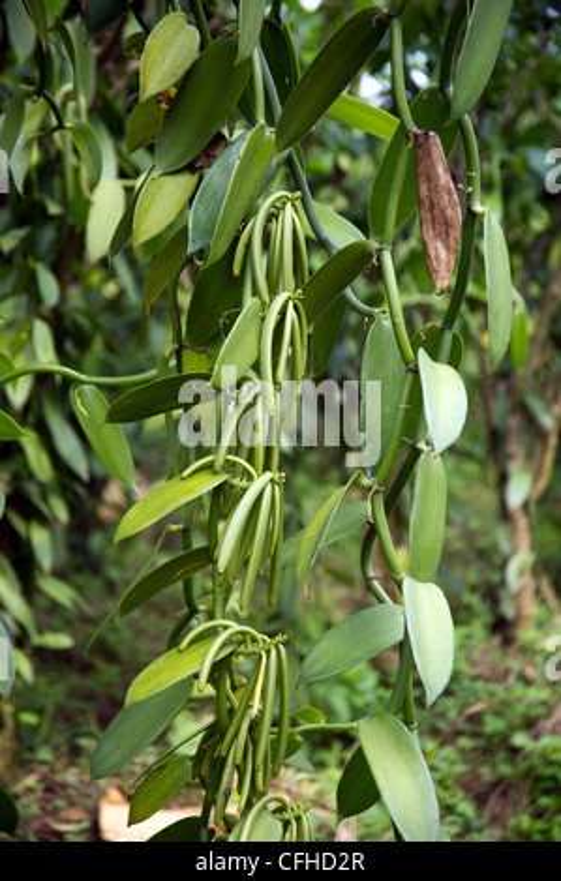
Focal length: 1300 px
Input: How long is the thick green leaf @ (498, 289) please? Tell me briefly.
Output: The estimated length of the thick green leaf @ (498, 289) is 130 millimeters.
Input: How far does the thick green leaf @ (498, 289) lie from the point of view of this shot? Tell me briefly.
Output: In camera coordinates, the thick green leaf @ (498, 289) has a depth of 1092 millimeters.
